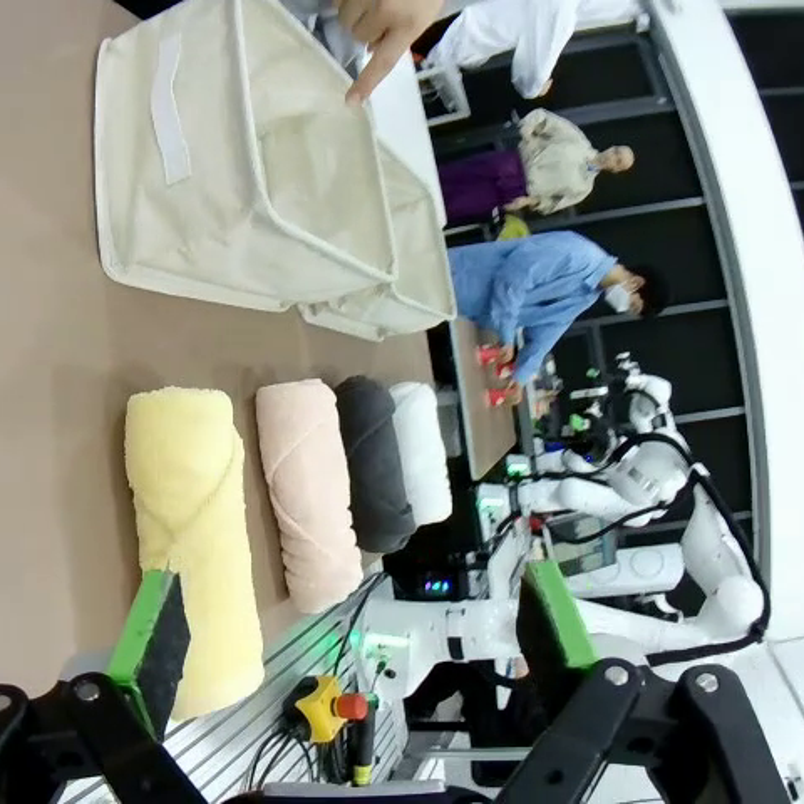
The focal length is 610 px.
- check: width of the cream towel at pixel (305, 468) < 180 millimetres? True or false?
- true
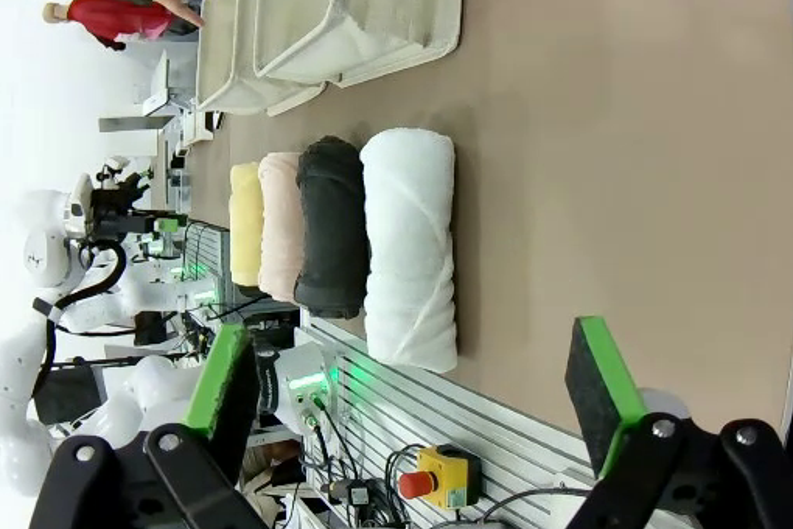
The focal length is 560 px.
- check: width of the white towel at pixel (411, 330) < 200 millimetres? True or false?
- true
